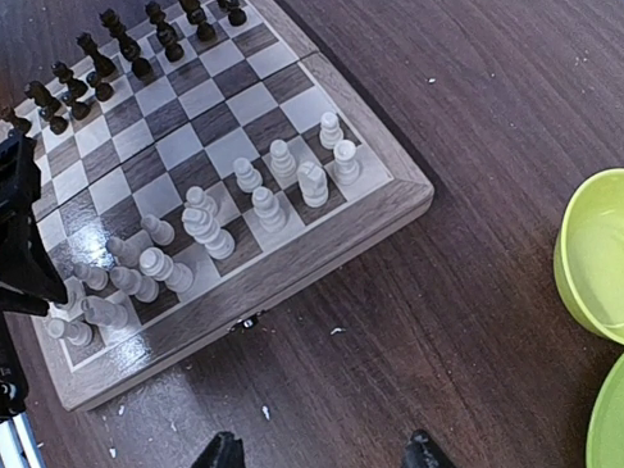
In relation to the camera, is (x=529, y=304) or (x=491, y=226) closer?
(x=529, y=304)

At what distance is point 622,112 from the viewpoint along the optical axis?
297 millimetres

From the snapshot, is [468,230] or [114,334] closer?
[114,334]

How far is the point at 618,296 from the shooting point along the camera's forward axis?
243mm

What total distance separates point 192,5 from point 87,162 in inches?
6.16

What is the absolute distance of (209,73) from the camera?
319 mm

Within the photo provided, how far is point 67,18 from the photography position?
1.363 ft

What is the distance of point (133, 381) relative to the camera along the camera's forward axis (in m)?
0.261

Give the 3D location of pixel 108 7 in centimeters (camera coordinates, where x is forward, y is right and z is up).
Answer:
(40.8, -23.1, 25.4)

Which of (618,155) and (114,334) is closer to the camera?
(114,334)

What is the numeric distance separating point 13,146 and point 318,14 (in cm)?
28.2

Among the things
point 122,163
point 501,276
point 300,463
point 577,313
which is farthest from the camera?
point 122,163

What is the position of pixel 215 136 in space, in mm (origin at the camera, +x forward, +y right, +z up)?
(298, -68, 69)

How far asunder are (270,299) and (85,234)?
0.477ft

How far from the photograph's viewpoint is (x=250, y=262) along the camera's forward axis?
0.266m

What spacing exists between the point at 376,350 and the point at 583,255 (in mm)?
155

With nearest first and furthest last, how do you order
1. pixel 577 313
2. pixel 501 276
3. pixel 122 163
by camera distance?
1. pixel 577 313
2. pixel 501 276
3. pixel 122 163

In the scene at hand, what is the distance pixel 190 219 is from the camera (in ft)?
0.809

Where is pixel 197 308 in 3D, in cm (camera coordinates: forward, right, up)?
(25.9, -7.0, -4.6)

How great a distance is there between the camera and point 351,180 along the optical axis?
0.273 meters

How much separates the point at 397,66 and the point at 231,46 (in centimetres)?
13.7

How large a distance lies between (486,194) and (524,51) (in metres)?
0.150

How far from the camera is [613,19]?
0.330m
